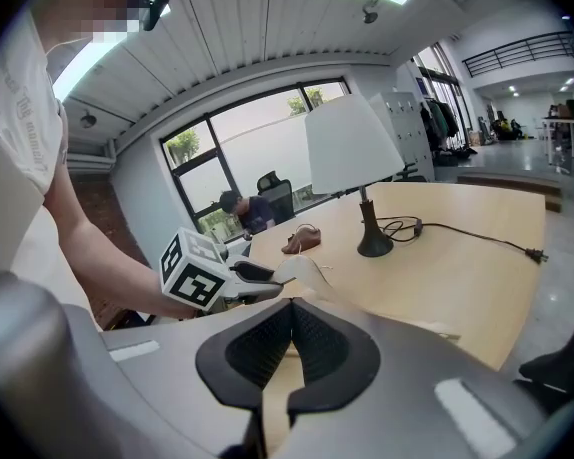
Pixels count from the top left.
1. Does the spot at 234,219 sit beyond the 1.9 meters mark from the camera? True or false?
True.
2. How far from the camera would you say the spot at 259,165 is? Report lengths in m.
About 2.36 meters.
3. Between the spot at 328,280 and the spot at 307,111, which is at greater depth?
The spot at 307,111.
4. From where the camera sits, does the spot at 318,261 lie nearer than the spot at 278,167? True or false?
True.
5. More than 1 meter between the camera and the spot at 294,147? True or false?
True.
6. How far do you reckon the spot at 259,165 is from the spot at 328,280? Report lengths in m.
About 2.40 meters.
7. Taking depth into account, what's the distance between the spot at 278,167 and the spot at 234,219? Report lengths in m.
About 1.17 meters.
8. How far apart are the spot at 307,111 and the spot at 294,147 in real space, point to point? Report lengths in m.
About 0.72 meters.
